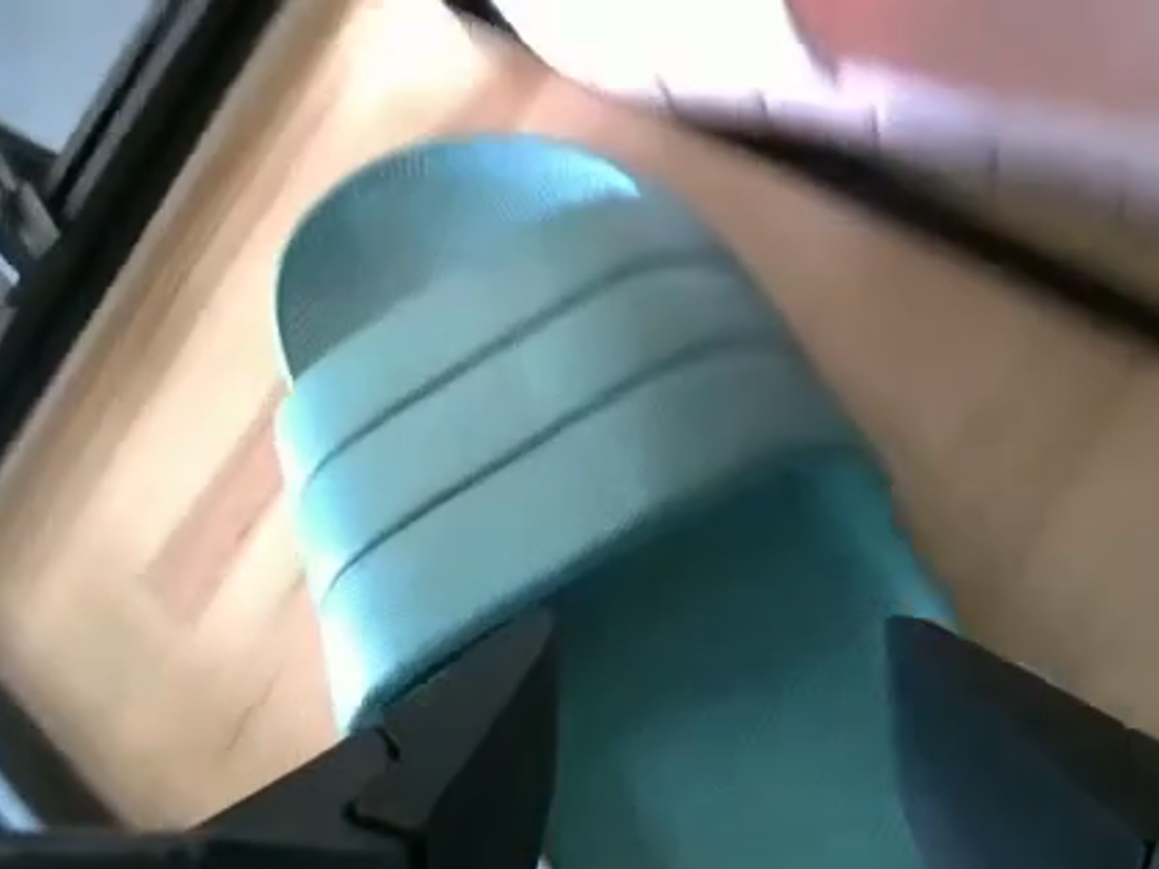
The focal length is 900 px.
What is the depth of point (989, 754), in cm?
7.9
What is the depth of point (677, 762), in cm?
16.5
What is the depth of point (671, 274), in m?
0.16
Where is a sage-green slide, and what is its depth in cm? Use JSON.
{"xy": [572, 445], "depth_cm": 14.2}
